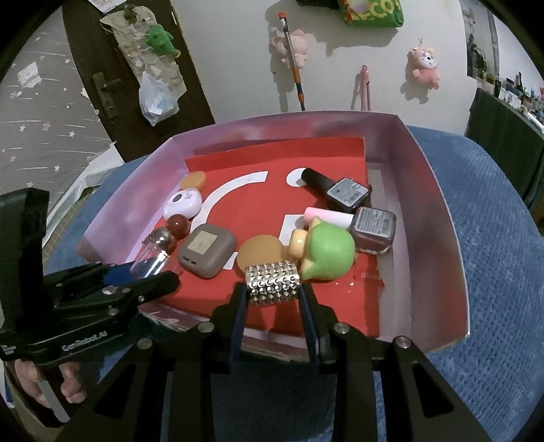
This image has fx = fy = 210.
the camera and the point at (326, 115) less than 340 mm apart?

yes

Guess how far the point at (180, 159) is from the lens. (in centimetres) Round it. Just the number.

29

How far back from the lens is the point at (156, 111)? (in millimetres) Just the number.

747

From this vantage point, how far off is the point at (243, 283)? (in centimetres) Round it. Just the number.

12

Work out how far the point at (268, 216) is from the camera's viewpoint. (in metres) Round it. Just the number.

0.21

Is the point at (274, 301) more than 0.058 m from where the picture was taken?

yes

